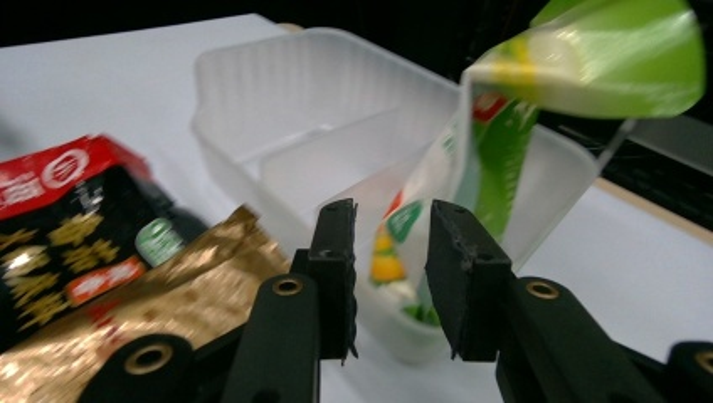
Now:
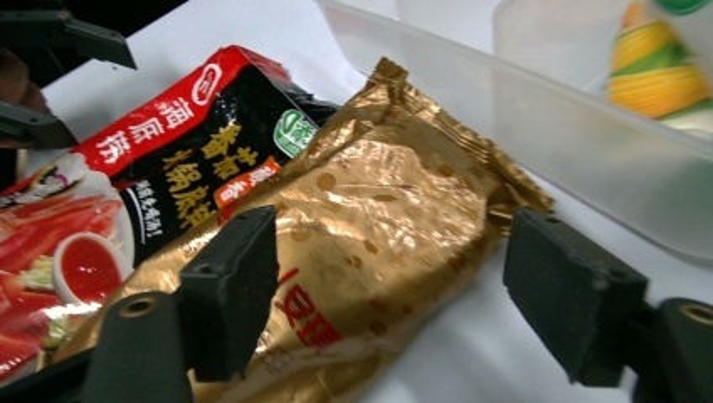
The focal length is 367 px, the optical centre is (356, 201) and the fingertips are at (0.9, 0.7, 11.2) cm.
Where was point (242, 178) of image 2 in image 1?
[99, 274]
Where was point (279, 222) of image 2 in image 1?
[151, 324]
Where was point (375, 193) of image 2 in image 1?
[226, 307]
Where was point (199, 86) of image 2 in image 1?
[54, 166]
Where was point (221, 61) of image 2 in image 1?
[87, 149]
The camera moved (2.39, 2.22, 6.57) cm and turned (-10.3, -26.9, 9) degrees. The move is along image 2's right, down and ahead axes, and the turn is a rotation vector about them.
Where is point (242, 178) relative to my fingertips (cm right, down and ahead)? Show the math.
In image 1: (99, 274)
Lens distortion: small
Corrected for the turn = (99, 274) rotated by (10.3, 26.9, -9) degrees = (313, 220)
Disparity in x = 313 - 242 = 71 px
Pixels from centre = 313 - 356 = -43 px
Depth = (focal length * move right - pixels from centre * move ahead) / disparity = (367 * 2.39 - (-43) * 6.57) / 71 = (877.13 - (-282.51)) / 71 = 1159.64 / 71 = 16.3 cm
Right of the camera = (x - centre x) * depth / focal length = (242 - 356) * 16.3 / 367 = -5.1 cm
Down from the camera = (y - centre y) * depth / focal length = (178 - 201) * 16.3 / 367 = -1.0 cm
From the fingertips = (right, down, depth) - fingertips = (-5.1, -1.0, 16.3) - (0.9, 0.7, 11.2) = (-6.0, -1.7, 5.1) cm
Between the fingers? no
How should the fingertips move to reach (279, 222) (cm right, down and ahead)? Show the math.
In image 1: (151, 324)
Lens distortion: small
Corrected for the turn = (151, 324) rotated by (10.3, 26.9, -9) degrees = (358, 257)
Disparity in x = 358 - 279 = 79 px
Pixels from centre = 358 - 356 = 2 px
Depth = (focal length * move right - pixels from centre * move ahead) / disparity = (367 * 2.39 - 2 * 6.57) / 79 = (877.13 - 13.14) / 79 = 863.99 / 79 = 10.9 cm
Right of the camera = (x - centre x) * depth / focal length = (279 - 356) * 10.9 / 367 = -2.3 cm
Down from the camera = (y - centre y) * depth / focal length = (222 - 201) * 10.9 / 367 = 0.6 cm
From the fingertips = (right, down, depth) - fingertips = (-2.3, 0.6, 10.9) - (0.9, 0.7, 11.2) = (-3.2, -0.1, -0.3) cm
Between the fingers? maybe
